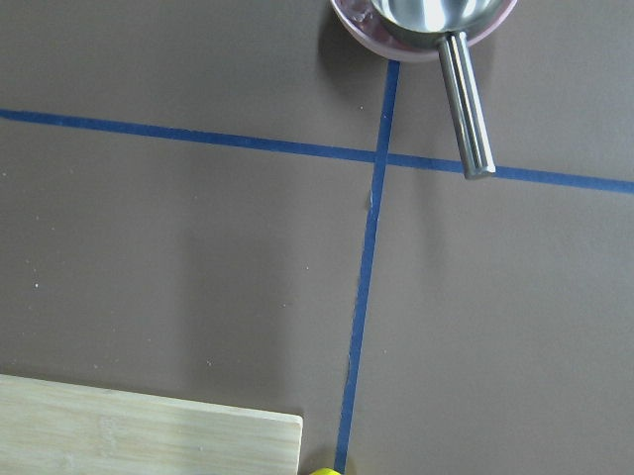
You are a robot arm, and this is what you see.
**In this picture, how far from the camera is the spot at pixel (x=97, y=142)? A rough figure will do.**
41 cm

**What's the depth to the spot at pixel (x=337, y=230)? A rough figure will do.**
41 cm

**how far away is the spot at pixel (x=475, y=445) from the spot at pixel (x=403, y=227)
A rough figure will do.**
21 cm

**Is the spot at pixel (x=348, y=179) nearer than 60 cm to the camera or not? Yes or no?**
yes

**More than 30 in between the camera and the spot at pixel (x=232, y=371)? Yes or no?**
no

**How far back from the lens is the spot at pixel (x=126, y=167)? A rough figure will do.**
41 cm

